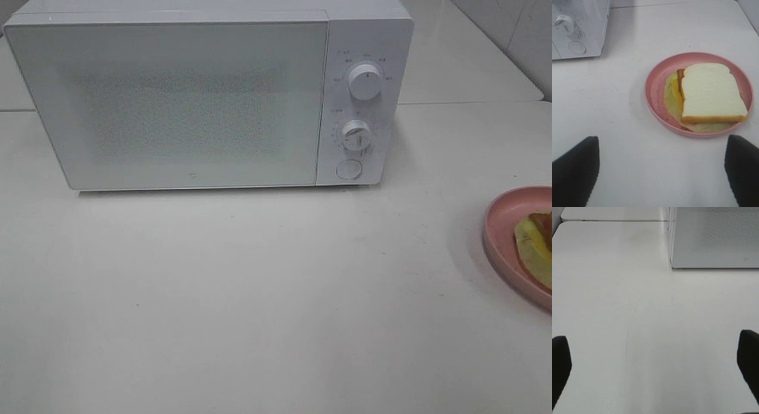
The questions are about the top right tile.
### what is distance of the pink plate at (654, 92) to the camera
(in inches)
Approximately 17.7 in.

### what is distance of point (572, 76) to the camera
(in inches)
Approximately 19.8 in.

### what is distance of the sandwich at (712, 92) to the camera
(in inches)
Approximately 15.1 in.

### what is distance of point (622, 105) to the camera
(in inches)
Approximately 17.4 in.

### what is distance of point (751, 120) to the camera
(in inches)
Approximately 15.9 in.

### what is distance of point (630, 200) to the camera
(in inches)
Approximately 13.1 in.

